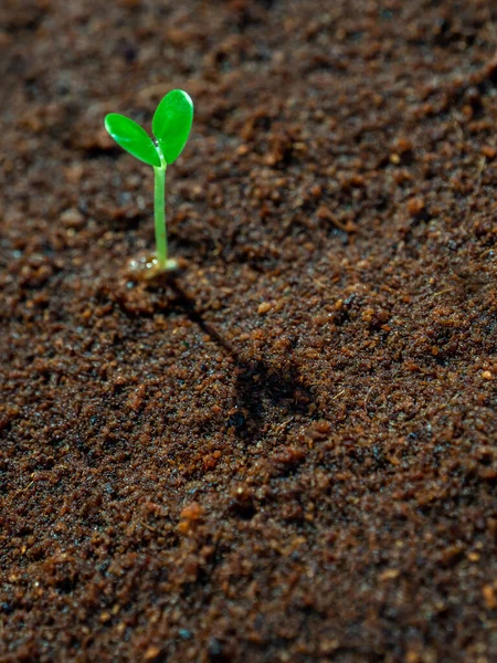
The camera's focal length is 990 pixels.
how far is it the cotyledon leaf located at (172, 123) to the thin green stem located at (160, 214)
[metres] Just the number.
0.017
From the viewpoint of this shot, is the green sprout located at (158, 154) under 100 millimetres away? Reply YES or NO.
NO
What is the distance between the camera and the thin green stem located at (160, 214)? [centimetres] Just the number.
16.9
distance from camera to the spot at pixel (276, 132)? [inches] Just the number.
7.6
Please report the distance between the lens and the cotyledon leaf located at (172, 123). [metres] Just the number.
0.158
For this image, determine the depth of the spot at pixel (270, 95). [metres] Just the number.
0.201
